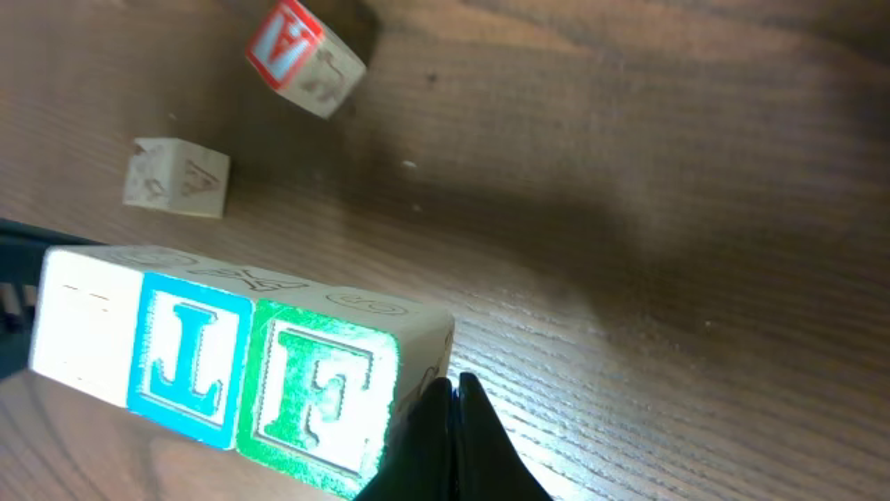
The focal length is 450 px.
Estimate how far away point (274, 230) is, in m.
0.20
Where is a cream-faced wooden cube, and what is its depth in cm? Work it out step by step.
Pixel: (177, 174)
Endpoints: (171, 212), (183, 141)
Span in the image = sqrt((183 - 171)^2 + (212 - 141)^2) = 72 px
True span ≈ 3.1 cm
Depth = focal length * true span / span in the image = 450 * 3.1 / 72 = 19.4 cm
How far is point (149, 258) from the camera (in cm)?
10.1
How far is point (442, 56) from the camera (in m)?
0.18
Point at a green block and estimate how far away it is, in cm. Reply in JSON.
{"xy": [323, 361], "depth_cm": 7.4}
